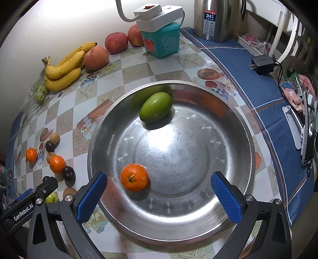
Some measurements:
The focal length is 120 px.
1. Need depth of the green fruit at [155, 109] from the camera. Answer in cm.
17.3 cm.
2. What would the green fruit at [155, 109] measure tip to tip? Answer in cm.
5.7 cm.
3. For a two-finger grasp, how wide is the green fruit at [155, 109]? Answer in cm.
3.7 cm.
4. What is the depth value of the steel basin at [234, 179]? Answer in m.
0.141 m.
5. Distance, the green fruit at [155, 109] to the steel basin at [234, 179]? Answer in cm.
15.3 cm.
